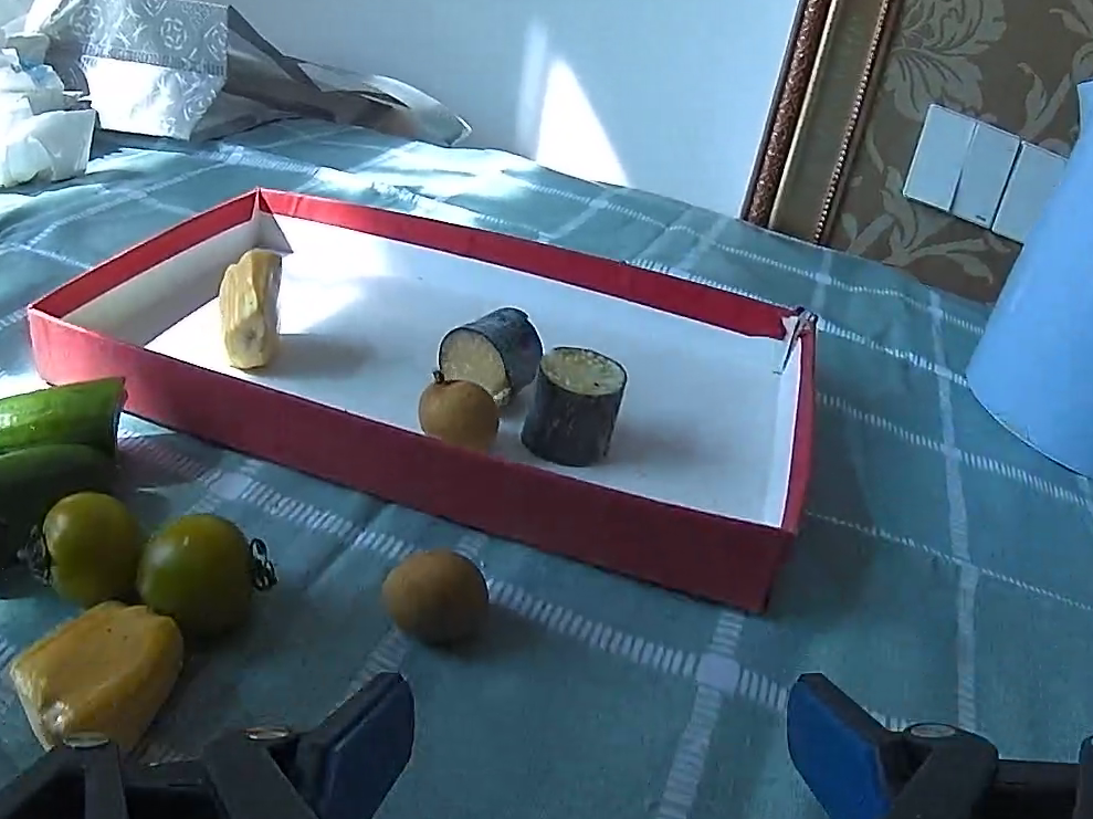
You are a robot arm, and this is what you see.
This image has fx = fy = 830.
Could you tell me whether the loose brown fruit would fit into a gap 0.5 inches wide?
a. No
b. Yes
a. No
Which is nearest the camera out of the loose brown fruit and the bench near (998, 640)?
a. the loose brown fruit
b. the bench
a. the loose brown fruit
